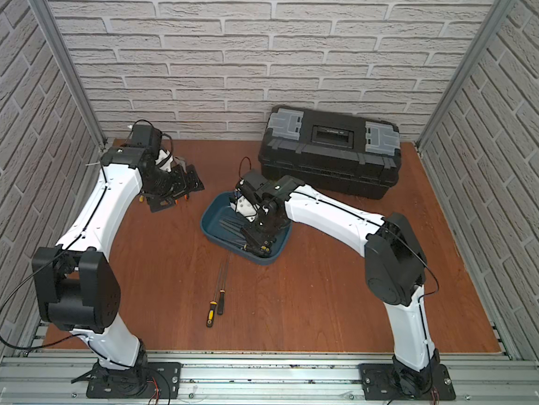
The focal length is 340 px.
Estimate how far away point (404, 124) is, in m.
1.216
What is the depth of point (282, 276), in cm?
91.8
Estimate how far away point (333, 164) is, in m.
0.982
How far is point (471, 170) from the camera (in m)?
1.009
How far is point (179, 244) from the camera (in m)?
0.978
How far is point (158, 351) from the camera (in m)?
0.821
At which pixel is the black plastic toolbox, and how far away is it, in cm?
(337, 153), 97.2 cm
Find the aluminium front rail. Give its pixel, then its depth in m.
(235, 392), 0.745 m
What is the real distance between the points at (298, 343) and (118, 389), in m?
0.408
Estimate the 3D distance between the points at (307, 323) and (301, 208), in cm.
38.0
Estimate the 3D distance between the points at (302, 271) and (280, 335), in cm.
17.9
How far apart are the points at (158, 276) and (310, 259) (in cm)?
42.0
